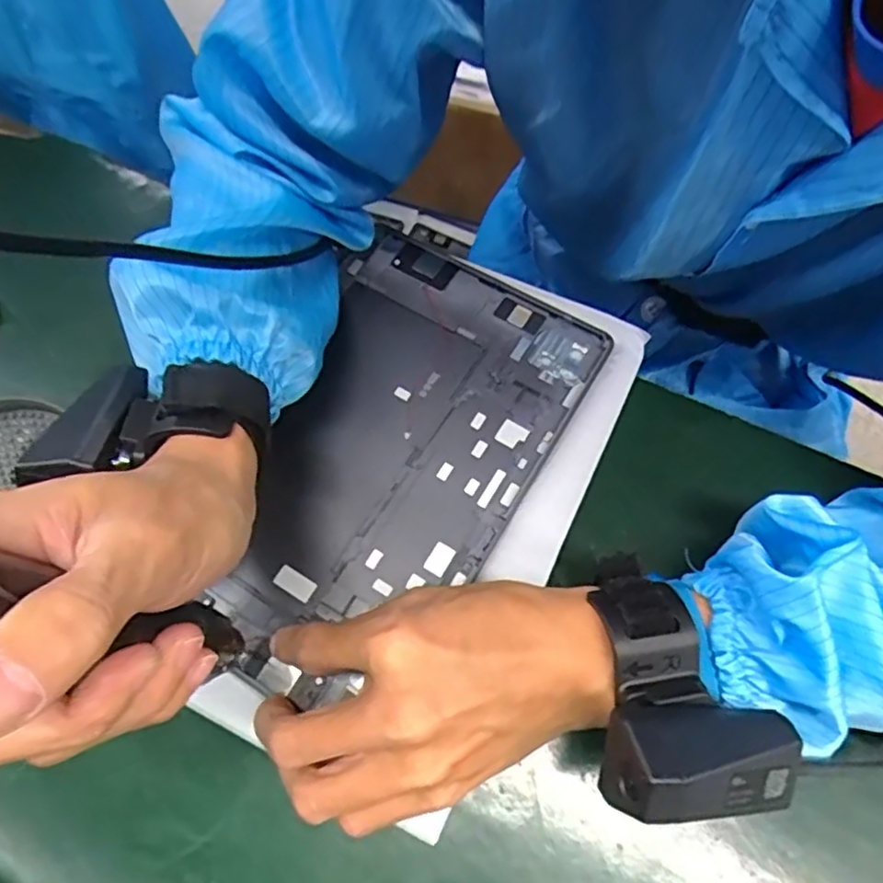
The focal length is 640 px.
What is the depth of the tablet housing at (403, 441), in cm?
34.5
